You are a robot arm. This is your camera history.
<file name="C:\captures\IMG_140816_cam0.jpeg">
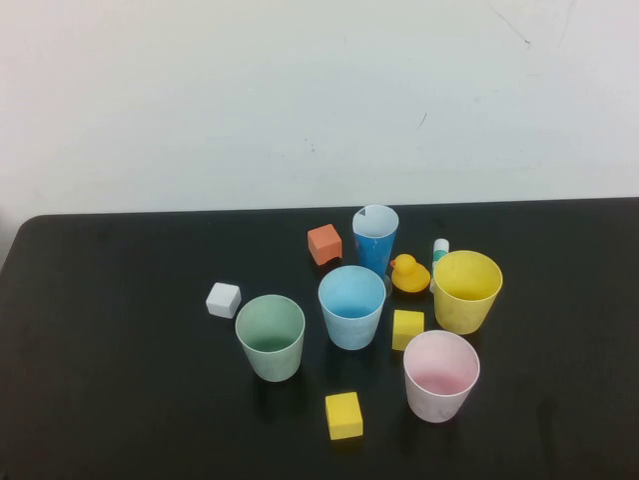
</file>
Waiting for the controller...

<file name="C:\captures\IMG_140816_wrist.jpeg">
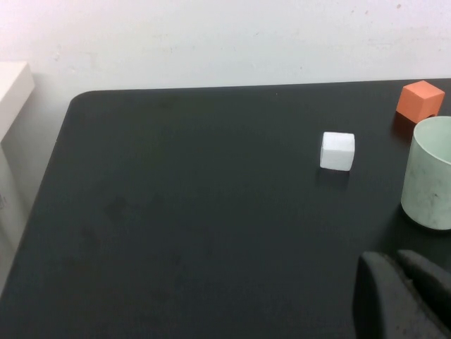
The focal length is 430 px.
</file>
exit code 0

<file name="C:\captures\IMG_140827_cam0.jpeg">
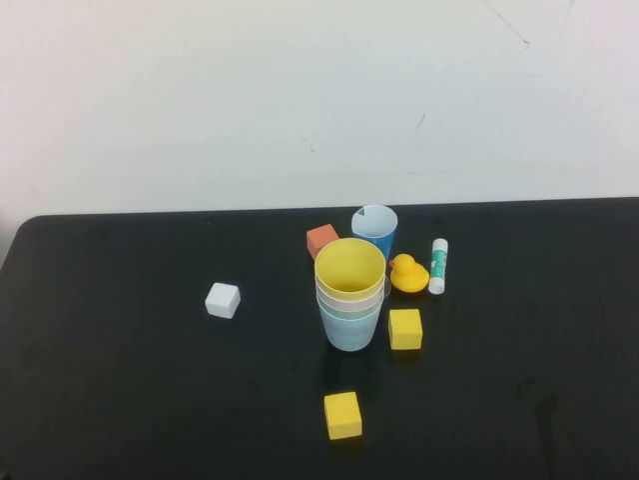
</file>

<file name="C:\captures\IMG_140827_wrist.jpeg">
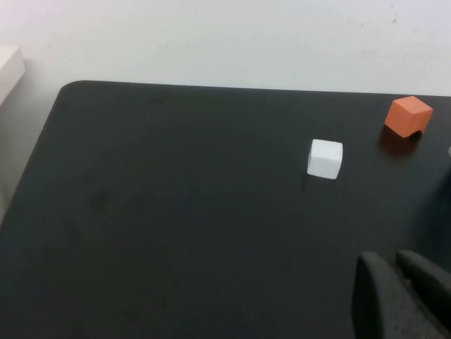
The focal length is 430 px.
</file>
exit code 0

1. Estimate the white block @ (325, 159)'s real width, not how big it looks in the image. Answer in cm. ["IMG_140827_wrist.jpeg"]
3.5 cm.
